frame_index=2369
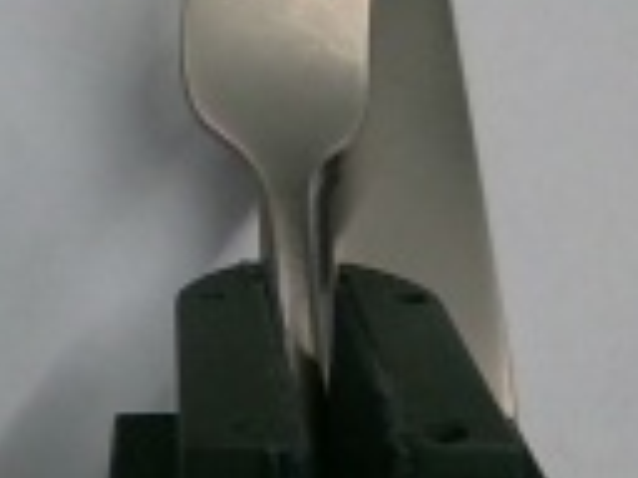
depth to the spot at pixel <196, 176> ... 13.6cm
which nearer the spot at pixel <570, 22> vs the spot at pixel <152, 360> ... the spot at pixel <152, 360>
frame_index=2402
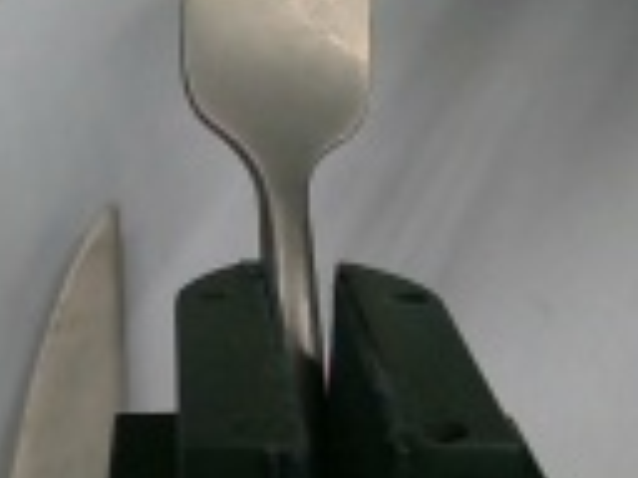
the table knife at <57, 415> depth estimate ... 15.4cm
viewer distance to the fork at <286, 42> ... 12.6cm
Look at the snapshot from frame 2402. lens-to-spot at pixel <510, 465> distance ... 7.3cm
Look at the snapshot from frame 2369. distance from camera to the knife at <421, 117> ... 14.4cm
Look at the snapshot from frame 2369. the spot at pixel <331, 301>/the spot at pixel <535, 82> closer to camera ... the spot at pixel <331, 301>
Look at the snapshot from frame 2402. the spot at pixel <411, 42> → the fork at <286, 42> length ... 11.2cm
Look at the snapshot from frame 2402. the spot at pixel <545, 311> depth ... 19.6cm
